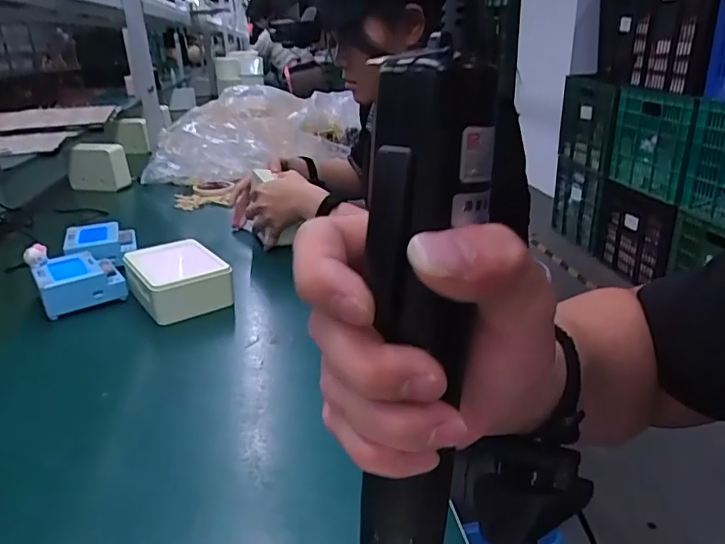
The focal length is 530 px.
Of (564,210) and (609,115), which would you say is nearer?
(609,115)

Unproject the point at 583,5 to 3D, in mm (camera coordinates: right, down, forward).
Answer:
(831, -1003, 2009)

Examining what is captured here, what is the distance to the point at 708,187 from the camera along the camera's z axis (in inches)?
69.75

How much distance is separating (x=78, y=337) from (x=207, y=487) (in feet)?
1.037

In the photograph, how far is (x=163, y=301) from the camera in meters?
0.646

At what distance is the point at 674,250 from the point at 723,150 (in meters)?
0.376

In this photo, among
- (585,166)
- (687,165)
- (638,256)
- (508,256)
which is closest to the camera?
(508,256)

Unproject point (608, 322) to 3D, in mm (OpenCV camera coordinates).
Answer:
(158, 33, 342)

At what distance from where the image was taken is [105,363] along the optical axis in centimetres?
58.4

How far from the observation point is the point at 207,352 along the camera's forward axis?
0.615m

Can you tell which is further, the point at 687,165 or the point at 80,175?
the point at 687,165

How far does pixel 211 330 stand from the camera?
0.653 meters

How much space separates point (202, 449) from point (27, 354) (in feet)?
0.907

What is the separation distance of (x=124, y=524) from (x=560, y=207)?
2.619 metres

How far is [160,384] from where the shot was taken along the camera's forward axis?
0.560 m

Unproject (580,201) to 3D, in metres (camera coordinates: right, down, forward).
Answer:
(1.034, -0.333, 2.530)

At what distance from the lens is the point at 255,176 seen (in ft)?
3.071

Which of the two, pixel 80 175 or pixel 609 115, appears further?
pixel 609 115

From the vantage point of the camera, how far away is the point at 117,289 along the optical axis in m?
0.701

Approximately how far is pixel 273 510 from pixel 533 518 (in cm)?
22.2

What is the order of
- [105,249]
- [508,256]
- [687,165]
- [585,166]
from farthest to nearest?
1. [585,166]
2. [687,165]
3. [105,249]
4. [508,256]

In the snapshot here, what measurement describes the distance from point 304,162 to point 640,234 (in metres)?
1.618

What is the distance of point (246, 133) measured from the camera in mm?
1306
